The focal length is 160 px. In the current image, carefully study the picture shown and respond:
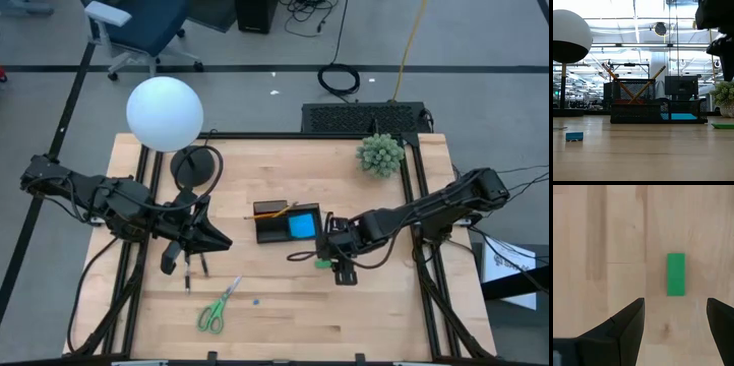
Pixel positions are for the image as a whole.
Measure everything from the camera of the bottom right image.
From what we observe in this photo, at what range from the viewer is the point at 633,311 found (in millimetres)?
82

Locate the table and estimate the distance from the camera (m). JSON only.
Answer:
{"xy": [573, 250], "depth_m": 0.206}

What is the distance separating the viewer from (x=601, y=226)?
19.7cm

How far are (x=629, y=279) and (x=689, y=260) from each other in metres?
0.07

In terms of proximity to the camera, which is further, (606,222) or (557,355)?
(606,222)

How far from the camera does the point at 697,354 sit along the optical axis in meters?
0.19

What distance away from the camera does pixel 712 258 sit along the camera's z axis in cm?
17.8

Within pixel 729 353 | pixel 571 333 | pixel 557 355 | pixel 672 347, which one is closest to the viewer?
pixel 557 355

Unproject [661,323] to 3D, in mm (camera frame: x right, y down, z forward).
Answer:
(22, 58, 195)

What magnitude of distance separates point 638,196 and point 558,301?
162 millimetres

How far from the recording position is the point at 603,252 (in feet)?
0.65

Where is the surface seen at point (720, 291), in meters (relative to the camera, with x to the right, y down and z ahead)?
(0.089, 0.019, 0.180)

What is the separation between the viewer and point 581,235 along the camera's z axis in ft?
0.66

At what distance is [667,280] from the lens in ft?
0.61

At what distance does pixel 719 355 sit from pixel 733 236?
141 millimetres

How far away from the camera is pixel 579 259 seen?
0.674 ft

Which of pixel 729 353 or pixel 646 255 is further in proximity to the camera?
pixel 646 255

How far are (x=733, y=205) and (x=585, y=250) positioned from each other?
0.583ft
